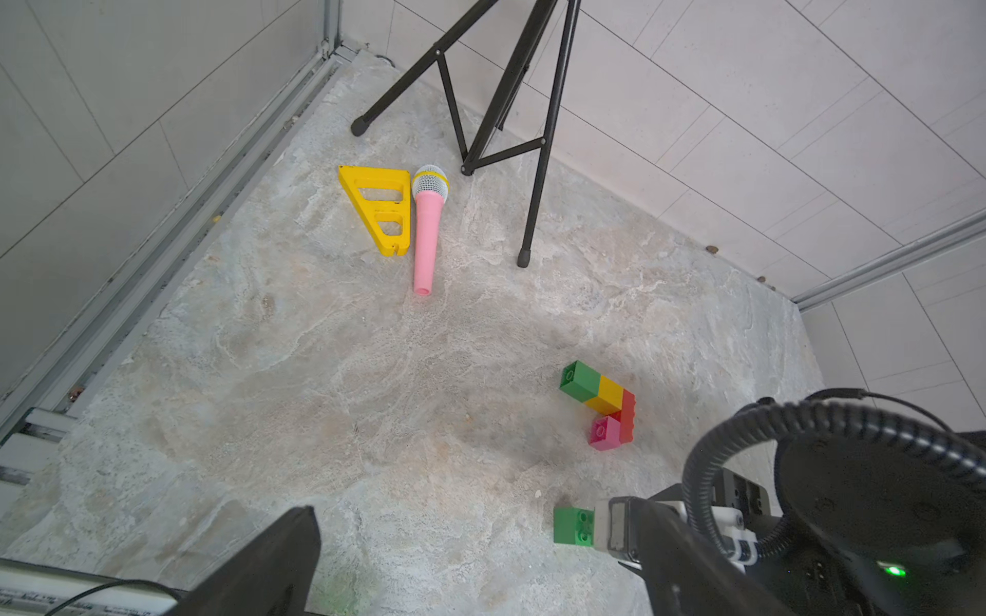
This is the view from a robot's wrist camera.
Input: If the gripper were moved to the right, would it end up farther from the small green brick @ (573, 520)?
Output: Nope
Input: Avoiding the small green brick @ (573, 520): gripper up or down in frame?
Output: Up
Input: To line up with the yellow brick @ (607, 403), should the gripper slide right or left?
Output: Right
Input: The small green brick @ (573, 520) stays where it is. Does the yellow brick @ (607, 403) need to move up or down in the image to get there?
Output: Down
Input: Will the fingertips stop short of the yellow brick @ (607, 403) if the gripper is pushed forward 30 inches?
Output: Nope
